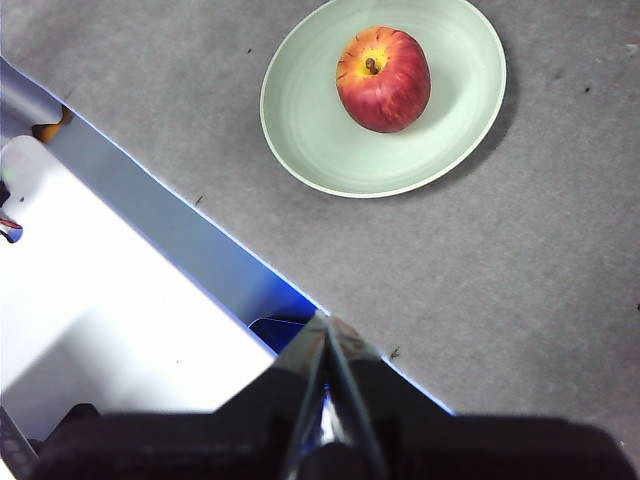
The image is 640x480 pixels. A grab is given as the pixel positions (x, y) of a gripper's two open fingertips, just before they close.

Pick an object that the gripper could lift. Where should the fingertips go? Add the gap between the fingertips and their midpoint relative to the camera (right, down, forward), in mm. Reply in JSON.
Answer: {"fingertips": [[327, 100], [441, 68]], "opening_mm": 90, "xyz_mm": [43, -120, 351]}

